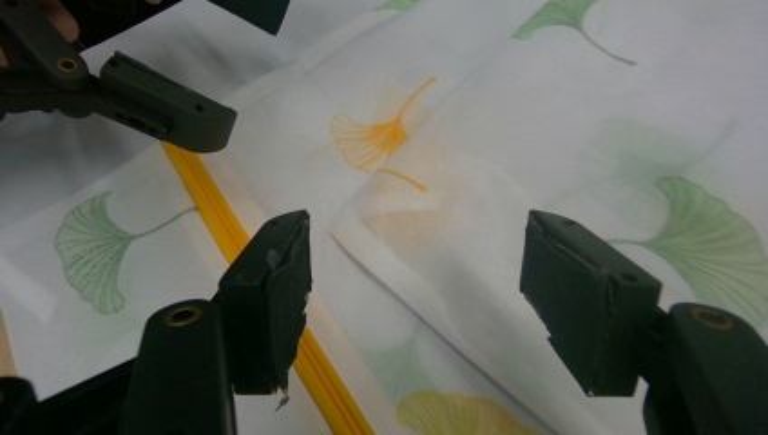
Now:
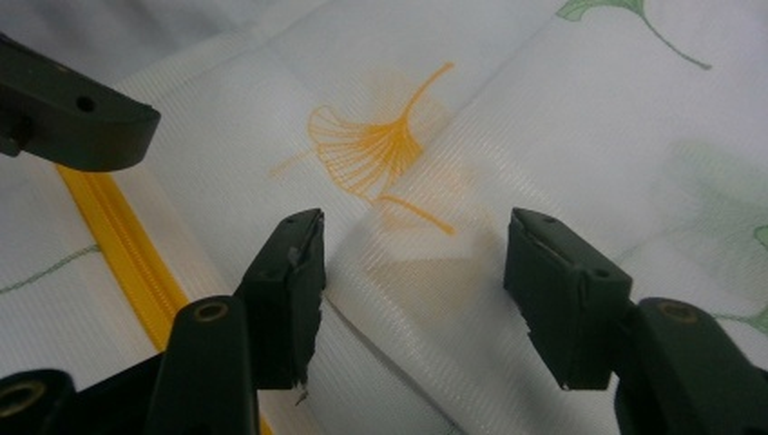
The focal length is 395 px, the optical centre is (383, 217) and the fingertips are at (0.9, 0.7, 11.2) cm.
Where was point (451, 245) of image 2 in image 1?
[426, 201]
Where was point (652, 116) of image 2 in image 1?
[585, 103]
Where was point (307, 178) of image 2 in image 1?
[328, 161]
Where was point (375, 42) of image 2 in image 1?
[381, 67]
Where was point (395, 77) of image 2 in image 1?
[394, 90]
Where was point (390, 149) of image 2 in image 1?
[388, 140]
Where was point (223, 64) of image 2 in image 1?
[275, 91]
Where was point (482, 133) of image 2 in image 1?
[454, 124]
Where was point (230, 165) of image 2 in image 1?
[278, 155]
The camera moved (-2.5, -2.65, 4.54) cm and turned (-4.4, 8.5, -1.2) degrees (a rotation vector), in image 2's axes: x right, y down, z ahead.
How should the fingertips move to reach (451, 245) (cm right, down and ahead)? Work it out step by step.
Match in image 1: (426, 201)
Lens distortion: small
Corrected for the turn = (426, 201) rotated by (4.4, -8.5, 1.2) degrees = (368, 171)
Parallax in x = 368 - 451 = -83 px
Pixels from centre = 368 - 383 = -15 px
Depth = (focal length × move right - pixels from centre × move ahead) / parallax = (395 × (-2.5) - (-15) × 4.54) / (-83) = (-987.5 - (-68.1)) / (-83) = -919.4 / (-83) = 11.1 cm
Right of the camera = (x - centre x) × depth / focal length = (451 - 383) × 11.1 / 395 = 1.9 cm
Down from the camera = (y - centre y) × depth / focal length = (245 - 217) × 11.1 / 395 = 0.8 cm
Offset = (right, down, depth) - fingertips = (1.9, 0.8, 11.1) - (0.9, 0.7, 11.2) = (1.0, 0.1, -0.1) cm
Between the fingers? yes
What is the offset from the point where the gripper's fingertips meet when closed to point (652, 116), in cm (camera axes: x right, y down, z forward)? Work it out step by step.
Match in image 1: (585, 103)
Lens distortion: small
Corrected for the turn = (585, 103) rotated by (4.4, -8.5, 1.2) degrees = (522, 81)
Parallax in x = 522 - 652 = -130 px
Pixels from centre = 522 - 383 = 139 px
Depth = (focal length × move right - pixels from centre × move ahead) / parallax = (395 × (-2.5) - 139 × 4.54) / (-130) = (-987.5 - 631.06) / (-130) = -1618.56 / (-130) = 12.5 cm
Right of the camera = (x - centre x) × depth / focal length = (652 - 383) × 12.5 / 395 = 8.5 cm
Down from the camera = (y - centre y) × depth / focal length = (116 - 217) × 12.5 / 395 = -3.2 cm
Offset = (right, down, depth) - fingertips = (8.5, -3.2, 12.5) - (0.9, 0.7, 11.2) = (7.6, -3.9, 1.3) cm
Between the fingers? no
